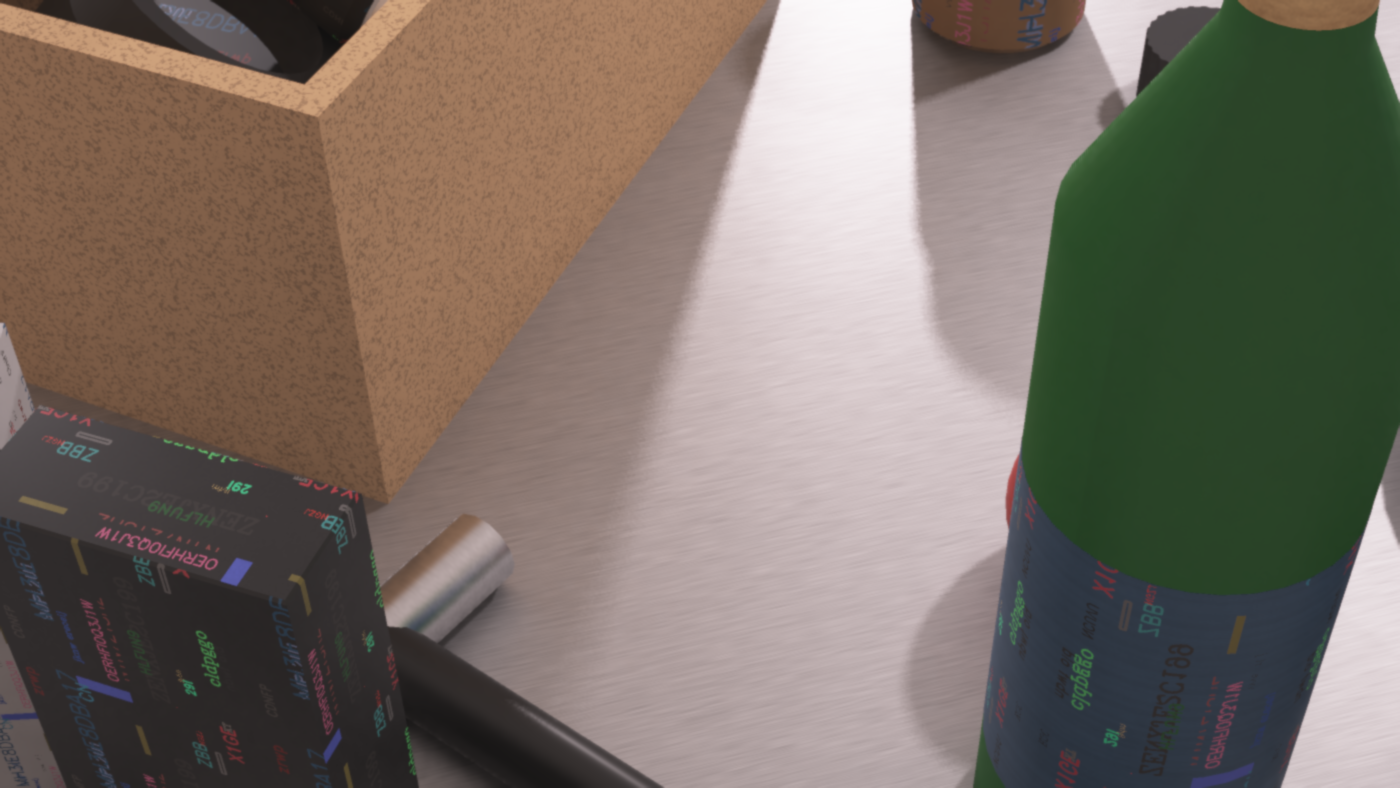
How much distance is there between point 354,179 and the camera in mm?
622

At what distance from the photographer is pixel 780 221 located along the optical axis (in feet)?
2.692

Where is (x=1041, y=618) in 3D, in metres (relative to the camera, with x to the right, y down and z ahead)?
(0.088, 0.058, 0.515)

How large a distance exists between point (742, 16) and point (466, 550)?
35.2 centimetres

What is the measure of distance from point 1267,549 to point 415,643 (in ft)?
0.928

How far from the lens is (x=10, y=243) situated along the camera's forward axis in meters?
0.702

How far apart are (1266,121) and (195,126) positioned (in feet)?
1.133

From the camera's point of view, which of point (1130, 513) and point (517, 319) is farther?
point (517, 319)

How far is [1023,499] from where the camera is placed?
0.507m

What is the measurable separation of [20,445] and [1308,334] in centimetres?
30.3

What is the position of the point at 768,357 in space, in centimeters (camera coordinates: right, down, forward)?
(2.6, -1.4, 76.2)

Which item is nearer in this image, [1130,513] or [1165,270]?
[1165,270]

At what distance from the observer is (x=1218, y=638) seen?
1.594ft

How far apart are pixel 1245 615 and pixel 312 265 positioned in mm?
316

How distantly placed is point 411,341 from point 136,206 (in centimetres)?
10.2

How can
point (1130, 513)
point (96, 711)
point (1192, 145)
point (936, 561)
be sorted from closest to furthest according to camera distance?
1. point (1192, 145)
2. point (1130, 513)
3. point (96, 711)
4. point (936, 561)

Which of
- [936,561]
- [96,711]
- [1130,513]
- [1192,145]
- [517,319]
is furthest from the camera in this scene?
[517,319]

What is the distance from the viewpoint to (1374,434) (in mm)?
450

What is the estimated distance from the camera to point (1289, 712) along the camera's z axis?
524 mm

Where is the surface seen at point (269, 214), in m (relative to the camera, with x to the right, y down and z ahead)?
(-0.137, -0.057, 0.631)

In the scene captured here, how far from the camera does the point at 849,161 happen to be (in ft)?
2.785

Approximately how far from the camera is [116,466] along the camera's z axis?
482 mm

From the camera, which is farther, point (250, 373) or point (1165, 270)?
point (250, 373)
